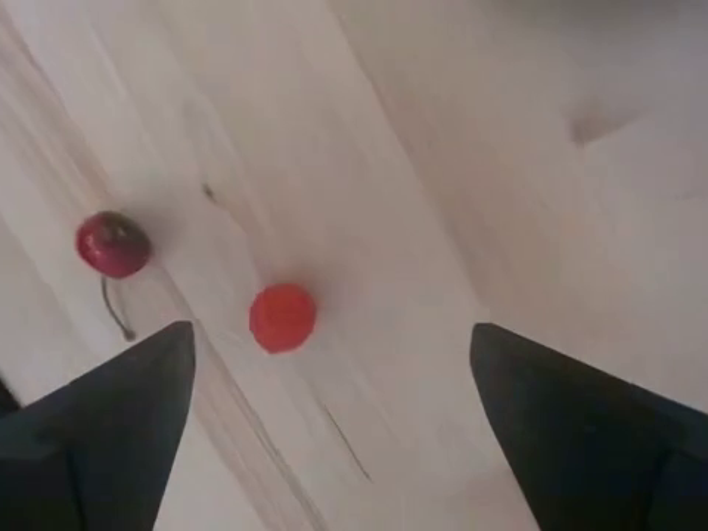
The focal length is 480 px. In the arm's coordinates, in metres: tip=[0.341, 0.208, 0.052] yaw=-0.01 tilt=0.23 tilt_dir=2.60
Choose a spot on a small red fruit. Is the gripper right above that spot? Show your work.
Small red fruit: at (282, 316)
Going straight down, the gripper lands at: (365, 277)
Offset right in the picture: about -0.027 m
Offset up in the picture: about -0.011 m
Picture right, in the arm's axes = (cos(yaw), sin(yaw)) = (cos(-0.01), sin(-0.01)) = (1.000, -0.010)
Picture up, in the arm's axes = (-sin(yaw), cos(yaw)) = (0.010, 1.000)
Move = offset right * picture right + offset up * picture up = -0.027 * (1.000, -0.010) + (-0.011) * (0.010, 1.000) = (-0.027, -0.011) m
New position = tip + move = (0.341, 0.208) + (-0.027, -0.011) = (0.314, 0.197) m
Distance to move = sqrt((-0.027)^2 + (-0.011)^2) = 0.029 m
Lined up (within 0.02 m)? 0.029 >= 0.02, so no
